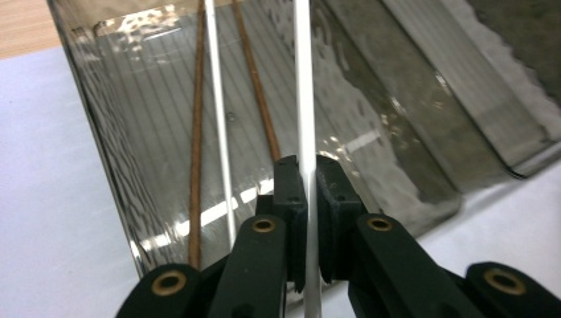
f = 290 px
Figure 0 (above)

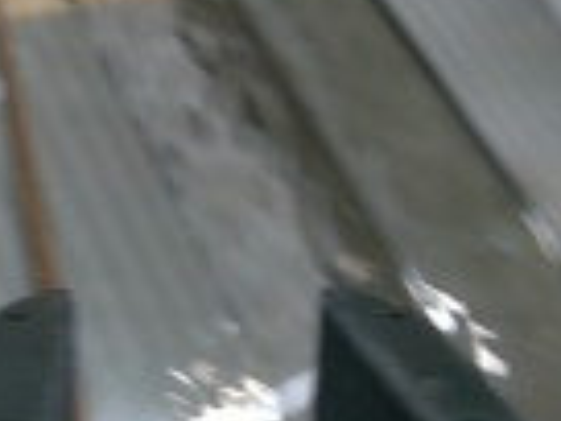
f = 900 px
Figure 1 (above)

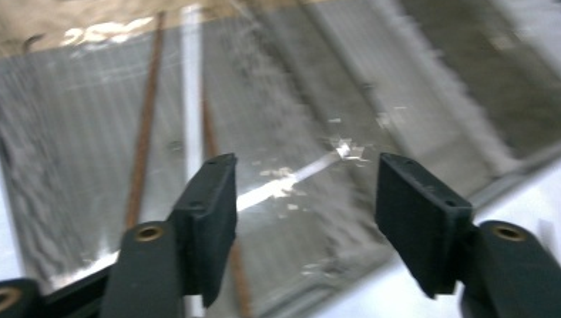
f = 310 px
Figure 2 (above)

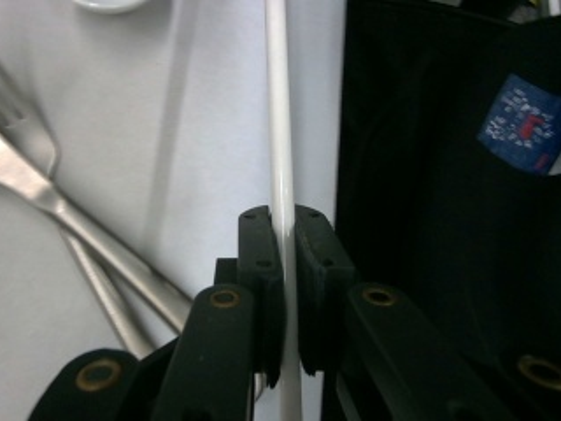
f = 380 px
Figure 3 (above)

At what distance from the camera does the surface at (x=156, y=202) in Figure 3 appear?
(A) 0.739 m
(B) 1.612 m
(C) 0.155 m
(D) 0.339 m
C
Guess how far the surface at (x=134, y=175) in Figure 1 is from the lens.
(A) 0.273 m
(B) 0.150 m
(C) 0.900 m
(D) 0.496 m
A
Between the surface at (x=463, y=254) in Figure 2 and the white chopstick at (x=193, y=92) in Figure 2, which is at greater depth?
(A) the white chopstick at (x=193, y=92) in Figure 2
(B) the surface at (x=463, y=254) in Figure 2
A
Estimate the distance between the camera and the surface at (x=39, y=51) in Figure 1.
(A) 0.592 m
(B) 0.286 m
B
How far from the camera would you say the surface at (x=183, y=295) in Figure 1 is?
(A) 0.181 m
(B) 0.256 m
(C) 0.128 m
B
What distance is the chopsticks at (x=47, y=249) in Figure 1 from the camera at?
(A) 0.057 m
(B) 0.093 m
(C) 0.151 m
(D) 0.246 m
D
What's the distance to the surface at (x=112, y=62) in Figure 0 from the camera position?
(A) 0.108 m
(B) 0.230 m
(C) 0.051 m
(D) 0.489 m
B
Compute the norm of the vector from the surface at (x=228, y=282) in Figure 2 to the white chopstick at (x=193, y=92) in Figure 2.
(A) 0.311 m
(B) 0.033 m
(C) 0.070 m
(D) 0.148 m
D
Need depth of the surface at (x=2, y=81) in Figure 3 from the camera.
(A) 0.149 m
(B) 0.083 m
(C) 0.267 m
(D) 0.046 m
A
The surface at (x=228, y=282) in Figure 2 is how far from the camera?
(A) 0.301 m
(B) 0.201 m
B
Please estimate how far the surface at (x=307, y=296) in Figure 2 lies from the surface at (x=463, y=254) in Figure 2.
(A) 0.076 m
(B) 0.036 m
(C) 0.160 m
C
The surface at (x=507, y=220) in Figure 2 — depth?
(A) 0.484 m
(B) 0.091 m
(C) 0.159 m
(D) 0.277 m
D
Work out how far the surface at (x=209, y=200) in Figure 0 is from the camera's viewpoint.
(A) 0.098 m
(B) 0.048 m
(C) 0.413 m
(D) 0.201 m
D
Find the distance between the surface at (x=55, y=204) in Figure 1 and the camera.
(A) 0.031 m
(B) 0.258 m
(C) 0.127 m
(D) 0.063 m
B
